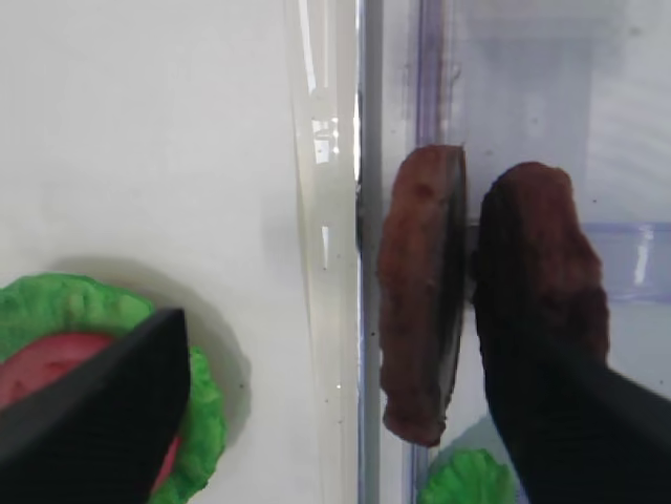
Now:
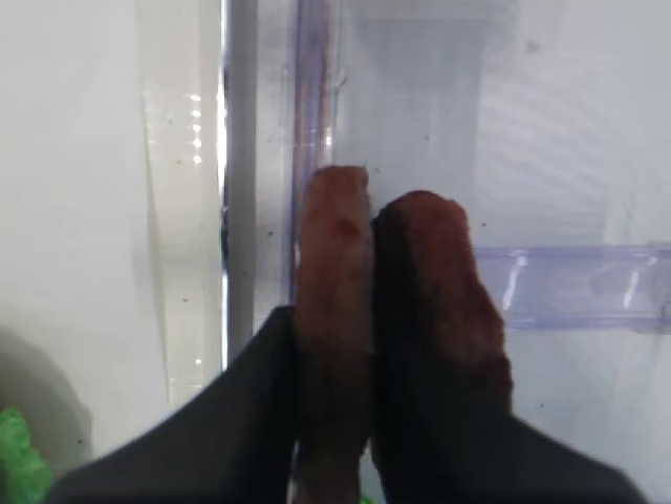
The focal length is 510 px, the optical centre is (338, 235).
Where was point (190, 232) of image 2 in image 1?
[328, 210]
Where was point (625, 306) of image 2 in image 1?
out of view
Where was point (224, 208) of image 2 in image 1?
[358, 189]
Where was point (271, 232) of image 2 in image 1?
hidden
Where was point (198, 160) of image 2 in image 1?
[337, 150]
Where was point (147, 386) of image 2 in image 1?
[293, 341]
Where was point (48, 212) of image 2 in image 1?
[222, 196]
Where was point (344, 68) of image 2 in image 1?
[458, 64]
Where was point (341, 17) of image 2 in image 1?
[455, 20]
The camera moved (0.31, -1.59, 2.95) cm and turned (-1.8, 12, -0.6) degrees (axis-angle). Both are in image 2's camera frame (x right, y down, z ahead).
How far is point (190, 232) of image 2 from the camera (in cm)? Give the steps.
Match in image 1: (328, 210)
Lens distortion: small
Corrected for the turn = (328, 210) rotated by (1.8, -12, 0.6) degrees = (219, 192)
Parallax in y = 192 - 232 = -40 px
Pixels from centre = 192 - 235 = -43 px
Depth = (focal length × move down - pixels from centre × move ahead) / parallax = (510 × (-1.59) - (-43) × 2.95) / (-40) = (-810.9 - (-126.85)) / (-40) = -684.05 / (-40) = 17.1 cm
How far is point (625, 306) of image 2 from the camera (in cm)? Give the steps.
Match in image 1: out of view, so can't triangulate
Depth by eye ≈ 20.8 cm
